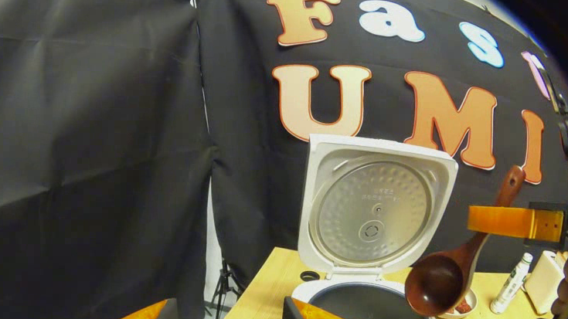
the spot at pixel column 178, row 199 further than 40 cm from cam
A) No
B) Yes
B
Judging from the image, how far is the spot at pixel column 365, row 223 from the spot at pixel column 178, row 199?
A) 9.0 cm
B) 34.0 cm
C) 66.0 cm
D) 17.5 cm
C
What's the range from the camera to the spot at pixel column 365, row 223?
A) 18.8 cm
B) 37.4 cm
B
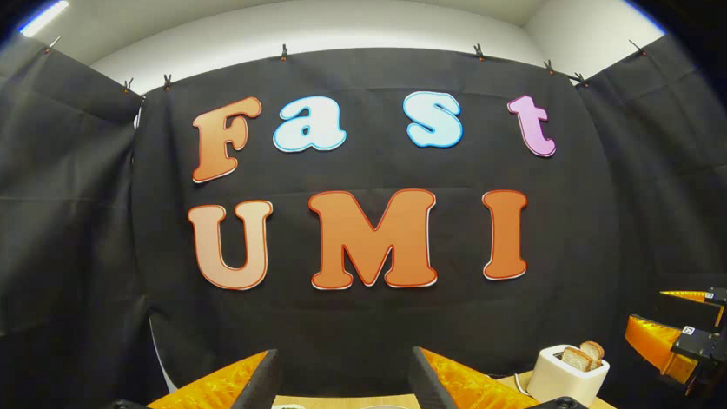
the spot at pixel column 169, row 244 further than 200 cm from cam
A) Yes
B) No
B
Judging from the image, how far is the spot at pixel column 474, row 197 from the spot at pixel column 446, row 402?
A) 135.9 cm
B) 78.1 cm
B
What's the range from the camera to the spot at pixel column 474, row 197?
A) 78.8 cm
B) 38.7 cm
A
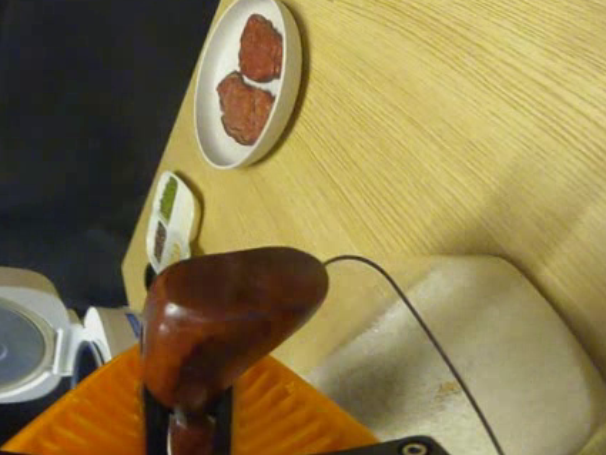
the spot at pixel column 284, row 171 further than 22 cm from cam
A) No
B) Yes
B
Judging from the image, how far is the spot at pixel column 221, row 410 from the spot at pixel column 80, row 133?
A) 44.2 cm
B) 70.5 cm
B
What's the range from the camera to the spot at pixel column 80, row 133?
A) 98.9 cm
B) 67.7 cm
B
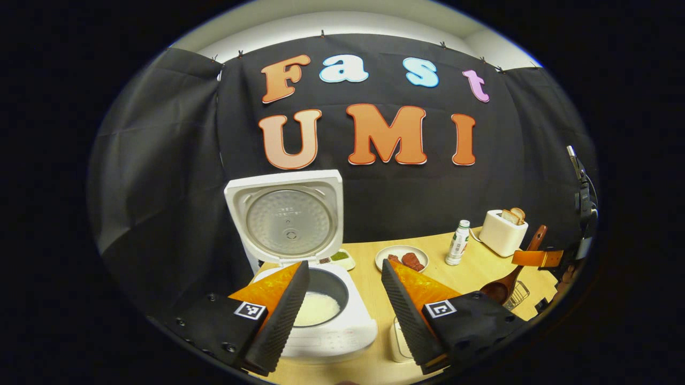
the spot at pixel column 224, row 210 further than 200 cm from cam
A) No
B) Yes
A
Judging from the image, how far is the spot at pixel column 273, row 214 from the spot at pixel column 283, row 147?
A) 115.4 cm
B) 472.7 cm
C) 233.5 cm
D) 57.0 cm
D
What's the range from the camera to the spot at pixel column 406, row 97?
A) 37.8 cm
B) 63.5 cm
B
